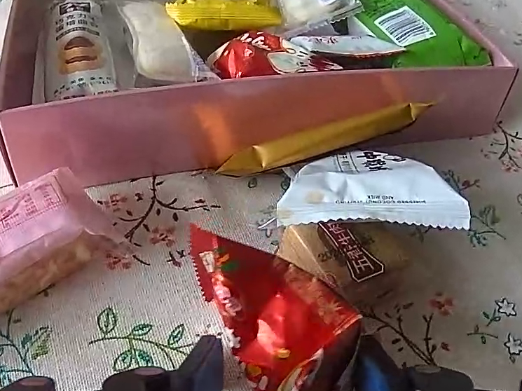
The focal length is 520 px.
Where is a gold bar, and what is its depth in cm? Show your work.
Location: (326, 136)
Endpoints: (216, 171), (426, 110)
Size in the image = sqrt((426 - 216)**2 + (171 - 110)**2) = 219 px
Physical size ~ 9.2 cm
Distance = focal length * physical size / size in the image = 520 * 9.2 / 219 = 21.8 cm
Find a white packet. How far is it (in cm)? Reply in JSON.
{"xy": [375, 192], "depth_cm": 17.0}
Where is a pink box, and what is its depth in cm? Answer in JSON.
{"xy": [151, 129], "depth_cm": 20.2}
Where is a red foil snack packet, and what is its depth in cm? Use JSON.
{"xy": [284, 318], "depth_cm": 14.2}
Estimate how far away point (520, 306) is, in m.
0.201
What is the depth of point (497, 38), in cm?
37.3
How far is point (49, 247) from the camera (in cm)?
16.1
